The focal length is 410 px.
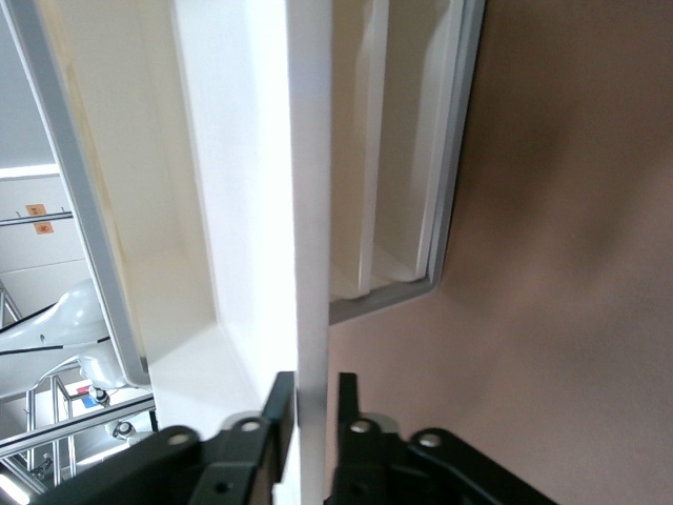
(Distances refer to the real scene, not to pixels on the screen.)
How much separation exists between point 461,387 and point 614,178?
0.816ft

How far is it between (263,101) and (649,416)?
0.954 feet

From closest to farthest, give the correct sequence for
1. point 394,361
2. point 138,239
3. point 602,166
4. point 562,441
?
point 602,166 < point 562,441 < point 138,239 < point 394,361

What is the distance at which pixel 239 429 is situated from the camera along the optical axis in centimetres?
11.8

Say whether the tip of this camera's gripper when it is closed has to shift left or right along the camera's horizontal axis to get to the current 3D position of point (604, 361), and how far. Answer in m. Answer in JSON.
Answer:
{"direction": "right", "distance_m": 0.187}

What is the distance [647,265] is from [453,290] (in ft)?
0.56

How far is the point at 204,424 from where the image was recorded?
0.27 metres

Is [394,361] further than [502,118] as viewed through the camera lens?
Yes

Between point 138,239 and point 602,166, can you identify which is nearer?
point 602,166

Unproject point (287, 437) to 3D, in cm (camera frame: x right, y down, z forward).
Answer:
(-1.8, 6.3, 14.2)

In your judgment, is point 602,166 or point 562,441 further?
point 562,441

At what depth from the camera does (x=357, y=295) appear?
377mm

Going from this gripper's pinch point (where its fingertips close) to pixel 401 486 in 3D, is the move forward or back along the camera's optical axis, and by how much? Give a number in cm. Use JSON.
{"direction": "back", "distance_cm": 5.5}

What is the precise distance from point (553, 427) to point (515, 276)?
0.12m

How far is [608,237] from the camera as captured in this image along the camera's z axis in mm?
253

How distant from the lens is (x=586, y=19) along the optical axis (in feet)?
0.79

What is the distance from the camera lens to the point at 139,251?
40.2 centimetres

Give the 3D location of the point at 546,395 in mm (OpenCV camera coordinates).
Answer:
(162, 108, 317)

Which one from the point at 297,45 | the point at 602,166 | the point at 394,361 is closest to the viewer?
the point at 297,45

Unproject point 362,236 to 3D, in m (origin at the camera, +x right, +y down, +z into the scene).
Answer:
(0.019, -0.018, 0.346)

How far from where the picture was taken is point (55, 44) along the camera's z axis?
20.5 cm

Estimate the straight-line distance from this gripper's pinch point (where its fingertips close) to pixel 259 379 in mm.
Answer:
128

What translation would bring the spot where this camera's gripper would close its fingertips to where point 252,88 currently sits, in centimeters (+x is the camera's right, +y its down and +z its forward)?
(-2.9, -13.9, 2.1)

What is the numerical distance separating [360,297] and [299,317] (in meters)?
0.25

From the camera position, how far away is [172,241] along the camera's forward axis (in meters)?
0.42

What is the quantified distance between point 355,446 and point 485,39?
30.7 cm

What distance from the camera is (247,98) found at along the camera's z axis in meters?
0.19
